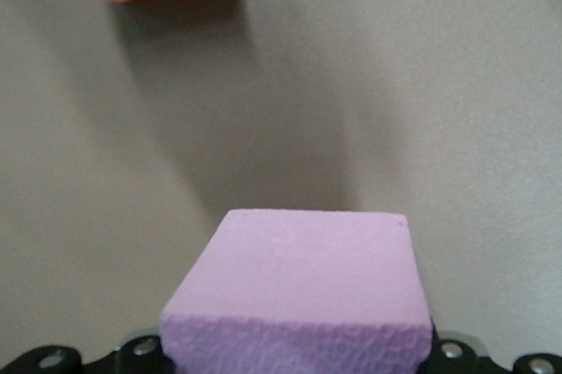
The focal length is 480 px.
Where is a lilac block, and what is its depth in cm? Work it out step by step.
Location: (297, 326)
Edge pixels: (162, 320), (429, 320)
Span in pixels = 429 - 162 = 267 px
True span ≈ 5.9 cm
Depth = focal length × true span / span in pixels = 480 × 5.9 / 267 = 10.6 cm
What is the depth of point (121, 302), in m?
0.25
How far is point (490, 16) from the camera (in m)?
0.20
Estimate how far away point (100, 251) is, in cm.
24.2
